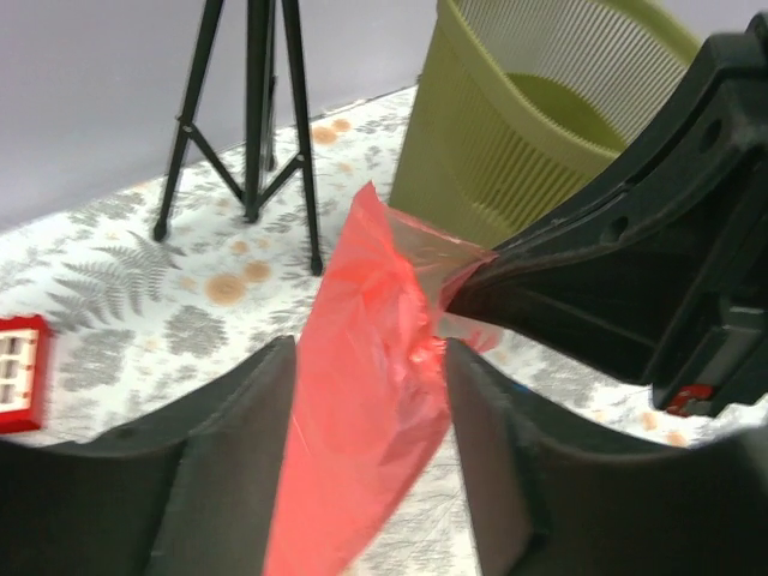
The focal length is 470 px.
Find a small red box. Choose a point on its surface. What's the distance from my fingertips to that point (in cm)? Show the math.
Where the fingertips would meet: at (370, 349), depth ~ 14.9 cm
Small red box: at (25, 335), depth ~ 41.0 cm
Ahead = object depth - fingertip depth = 41.0 - 14.9 = 26.1 cm
Right of the fingertips ~ -30.6 cm
Down from the fingertips ~ 2.0 cm
Total distance = sqrt(ahead**2 + right**2 + down**2) = sqrt(26.1**2 + (-30.6)**2 + 2.0**2) = 40.3 cm
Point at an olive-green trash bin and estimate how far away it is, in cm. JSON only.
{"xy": [537, 89], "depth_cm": 51.7}
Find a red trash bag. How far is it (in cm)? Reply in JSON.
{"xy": [372, 414], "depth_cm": 18.8}
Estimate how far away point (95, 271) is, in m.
0.490
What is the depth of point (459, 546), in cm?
43.2
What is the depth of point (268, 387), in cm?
11.4
